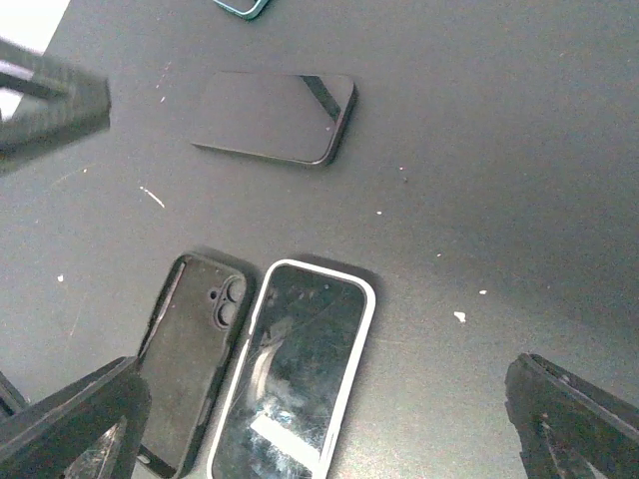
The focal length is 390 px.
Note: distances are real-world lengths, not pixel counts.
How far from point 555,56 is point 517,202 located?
92 mm

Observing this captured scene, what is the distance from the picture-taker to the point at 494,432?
0.194 m

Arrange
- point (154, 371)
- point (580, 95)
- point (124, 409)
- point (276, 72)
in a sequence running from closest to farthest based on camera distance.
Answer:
point (124, 409), point (580, 95), point (154, 371), point (276, 72)

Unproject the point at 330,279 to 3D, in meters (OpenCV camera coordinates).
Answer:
(0.010, 0.024, 0.243)

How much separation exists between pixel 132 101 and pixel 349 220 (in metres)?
0.288

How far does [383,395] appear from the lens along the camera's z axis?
0.222 meters

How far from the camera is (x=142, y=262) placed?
1.098 ft

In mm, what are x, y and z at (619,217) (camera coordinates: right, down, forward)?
(153, -12, 194)

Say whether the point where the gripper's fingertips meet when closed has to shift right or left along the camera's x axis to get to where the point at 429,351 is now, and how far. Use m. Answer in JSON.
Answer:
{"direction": "right", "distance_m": 0.061}

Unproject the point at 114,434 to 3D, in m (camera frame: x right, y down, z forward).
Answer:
(-0.043, 0.041, 0.082)

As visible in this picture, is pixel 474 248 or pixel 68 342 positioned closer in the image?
pixel 474 248

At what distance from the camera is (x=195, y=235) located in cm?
31.6

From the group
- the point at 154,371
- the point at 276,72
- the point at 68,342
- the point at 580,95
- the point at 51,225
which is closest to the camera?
the point at 580,95

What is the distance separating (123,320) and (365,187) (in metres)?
0.231

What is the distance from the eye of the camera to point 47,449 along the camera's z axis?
62 mm

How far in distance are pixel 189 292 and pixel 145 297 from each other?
0.156 feet

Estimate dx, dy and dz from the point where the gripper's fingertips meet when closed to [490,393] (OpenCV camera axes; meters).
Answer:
(0.087, 0.045, 0.104)

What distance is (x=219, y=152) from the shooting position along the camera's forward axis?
328 mm

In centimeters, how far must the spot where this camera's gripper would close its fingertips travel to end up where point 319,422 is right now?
14.8

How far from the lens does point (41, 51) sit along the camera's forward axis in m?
0.525

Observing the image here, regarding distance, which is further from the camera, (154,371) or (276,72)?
(276,72)

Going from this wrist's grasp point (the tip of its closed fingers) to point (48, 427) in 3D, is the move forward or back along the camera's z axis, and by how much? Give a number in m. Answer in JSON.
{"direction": "back", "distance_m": 0.034}

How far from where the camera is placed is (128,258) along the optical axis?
0.344 meters

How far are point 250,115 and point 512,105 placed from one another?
0.193 metres

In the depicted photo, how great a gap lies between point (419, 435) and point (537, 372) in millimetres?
149

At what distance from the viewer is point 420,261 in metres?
0.232

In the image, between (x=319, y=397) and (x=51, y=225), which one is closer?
(x=319, y=397)
